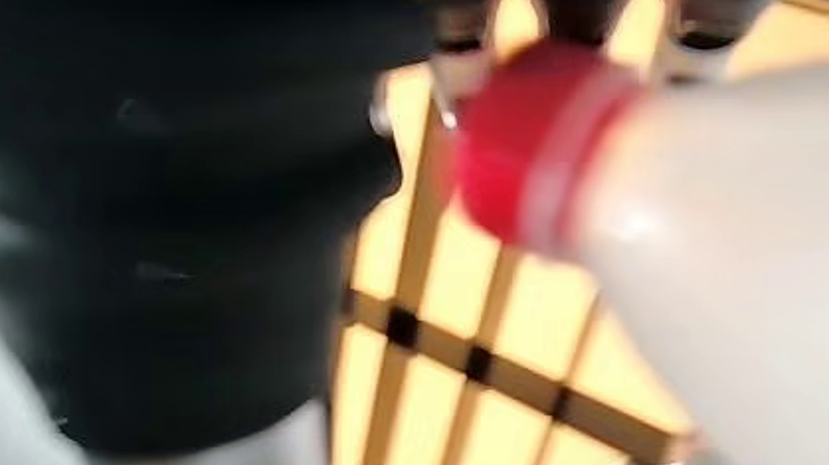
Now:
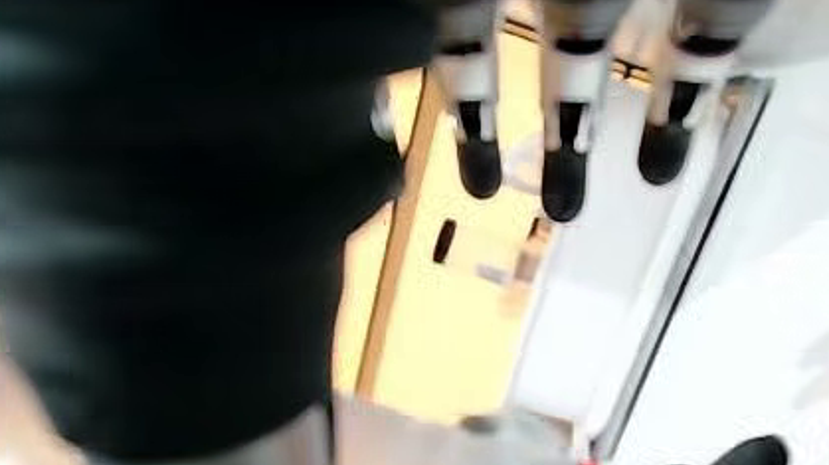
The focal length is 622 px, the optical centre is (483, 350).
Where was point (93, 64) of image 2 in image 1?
on the gripper
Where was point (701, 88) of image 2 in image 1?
on the gripper
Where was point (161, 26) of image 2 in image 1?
on the gripper
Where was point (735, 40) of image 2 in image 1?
on the gripper
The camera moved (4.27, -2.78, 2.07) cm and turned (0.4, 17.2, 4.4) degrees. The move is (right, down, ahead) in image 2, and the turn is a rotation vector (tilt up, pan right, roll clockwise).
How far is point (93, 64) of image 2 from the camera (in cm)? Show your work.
Match in image 1: it moves with the camera, so can't triangulate
Depth ~ 4.3 cm
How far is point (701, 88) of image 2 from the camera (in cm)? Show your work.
Match in image 1: it moves with the camera, so can't triangulate
Depth ~ 14.2 cm
